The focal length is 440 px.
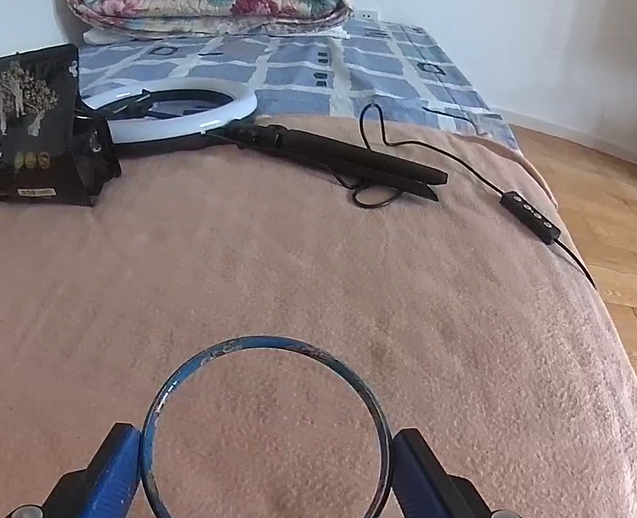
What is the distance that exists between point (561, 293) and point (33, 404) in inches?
15.28

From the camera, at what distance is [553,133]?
1552mm

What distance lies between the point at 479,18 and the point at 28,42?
4.587 feet

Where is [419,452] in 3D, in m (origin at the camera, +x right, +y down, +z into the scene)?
(0.027, 0.048, 0.102)

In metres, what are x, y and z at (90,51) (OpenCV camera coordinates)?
(-0.550, -0.547, 0.913)

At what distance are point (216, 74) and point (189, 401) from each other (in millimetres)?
648

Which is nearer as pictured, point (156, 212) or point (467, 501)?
point (467, 501)

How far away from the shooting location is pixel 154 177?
1.318 ft

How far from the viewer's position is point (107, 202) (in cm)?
36.7

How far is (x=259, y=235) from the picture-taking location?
1.120 feet

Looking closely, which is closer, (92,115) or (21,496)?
(21,496)

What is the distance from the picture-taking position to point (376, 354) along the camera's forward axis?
25.8cm

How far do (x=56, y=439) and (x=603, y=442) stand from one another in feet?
1.080

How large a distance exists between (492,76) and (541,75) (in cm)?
20.5

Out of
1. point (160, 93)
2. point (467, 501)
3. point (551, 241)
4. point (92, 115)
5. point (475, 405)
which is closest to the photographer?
point (467, 501)

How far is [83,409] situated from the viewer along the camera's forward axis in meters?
0.208

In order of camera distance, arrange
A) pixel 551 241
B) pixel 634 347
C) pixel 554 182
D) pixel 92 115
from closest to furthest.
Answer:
pixel 92 115
pixel 551 241
pixel 634 347
pixel 554 182

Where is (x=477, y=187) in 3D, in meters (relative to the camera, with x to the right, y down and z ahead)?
(0.167, -0.077, 0.434)

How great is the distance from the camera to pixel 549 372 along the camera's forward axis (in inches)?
10.10

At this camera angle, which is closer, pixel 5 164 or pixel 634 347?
pixel 5 164

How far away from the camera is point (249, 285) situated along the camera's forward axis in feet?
0.970

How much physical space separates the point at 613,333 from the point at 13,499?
43.7 centimetres

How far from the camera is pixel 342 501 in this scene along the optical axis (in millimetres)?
187
